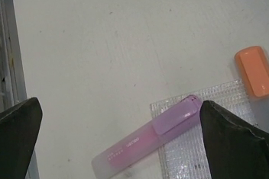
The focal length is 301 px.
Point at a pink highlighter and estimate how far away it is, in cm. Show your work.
Pixel: (146, 137)
Edges: (141, 127), (156, 150)
Span in pixels = sqrt((156 - 141)^2 + (150 - 127)^2) = 27 px
Physical span: about 2.4 cm
Distance = focal length * physical span / span in pixels = 301 * 2.4 / 27 = 26.8 cm
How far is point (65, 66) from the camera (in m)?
0.35
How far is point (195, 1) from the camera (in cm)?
30.0
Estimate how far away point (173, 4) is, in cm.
31.1
